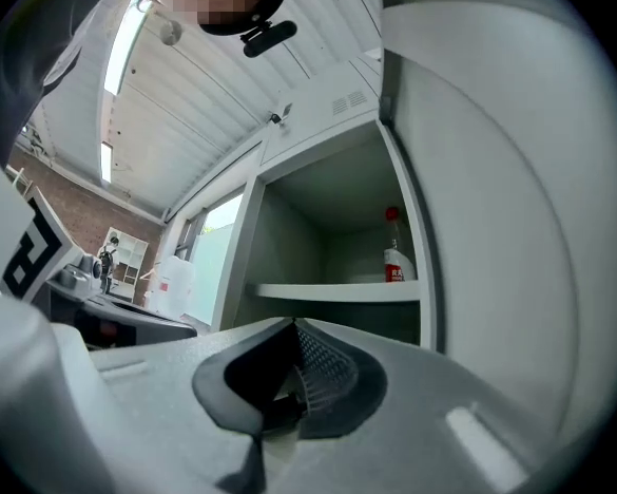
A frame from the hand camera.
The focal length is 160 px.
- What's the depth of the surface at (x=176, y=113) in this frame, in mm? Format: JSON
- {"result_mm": 1150}
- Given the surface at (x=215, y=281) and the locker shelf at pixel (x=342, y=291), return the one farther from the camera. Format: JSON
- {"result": "surface at (x=215, y=281)"}
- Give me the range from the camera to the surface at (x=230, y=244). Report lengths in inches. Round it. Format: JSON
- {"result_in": 10}
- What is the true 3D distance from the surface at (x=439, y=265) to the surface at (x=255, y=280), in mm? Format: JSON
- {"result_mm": 293}
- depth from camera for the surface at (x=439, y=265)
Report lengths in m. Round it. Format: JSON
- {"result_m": 0.10}
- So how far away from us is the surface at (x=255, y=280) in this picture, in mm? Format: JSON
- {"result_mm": 306}
